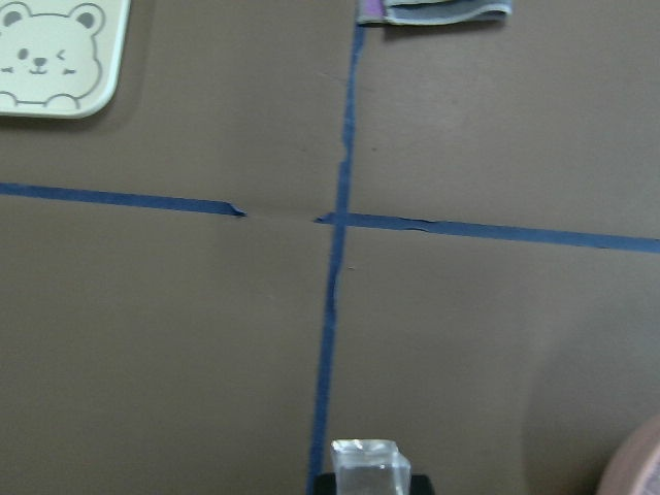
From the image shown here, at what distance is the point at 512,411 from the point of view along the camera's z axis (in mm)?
330

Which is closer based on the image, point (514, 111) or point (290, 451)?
point (290, 451)

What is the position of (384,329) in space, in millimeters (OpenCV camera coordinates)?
(38, 61, 346)

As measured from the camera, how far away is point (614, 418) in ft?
1.063

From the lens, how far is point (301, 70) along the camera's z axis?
387mm

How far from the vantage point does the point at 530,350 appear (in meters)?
0.336

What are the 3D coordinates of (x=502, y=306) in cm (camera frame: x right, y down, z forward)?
(12.3, 4.4, 34.3)

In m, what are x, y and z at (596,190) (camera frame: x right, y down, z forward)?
(0.197, -0.041, 0.353)

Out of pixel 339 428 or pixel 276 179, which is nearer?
pixel 339 428

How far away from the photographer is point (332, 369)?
1.128 feet

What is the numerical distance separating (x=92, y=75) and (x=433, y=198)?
0.981ft

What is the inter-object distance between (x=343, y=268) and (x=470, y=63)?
0.192m

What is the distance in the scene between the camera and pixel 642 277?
1.114ft

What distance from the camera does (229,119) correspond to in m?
0.384

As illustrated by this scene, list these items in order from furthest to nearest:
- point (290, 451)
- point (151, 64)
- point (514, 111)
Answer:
point (151, 64), point (514, 111), point (290, 451)

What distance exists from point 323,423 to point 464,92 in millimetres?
272

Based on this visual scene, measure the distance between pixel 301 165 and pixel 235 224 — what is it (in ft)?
0.225

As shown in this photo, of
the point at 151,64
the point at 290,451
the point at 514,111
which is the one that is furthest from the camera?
the point at 151,64

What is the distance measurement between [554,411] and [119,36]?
44.8 centimetres

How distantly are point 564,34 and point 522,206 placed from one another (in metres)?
0.147

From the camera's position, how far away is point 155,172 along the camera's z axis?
1.248ft

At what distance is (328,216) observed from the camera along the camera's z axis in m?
0.364
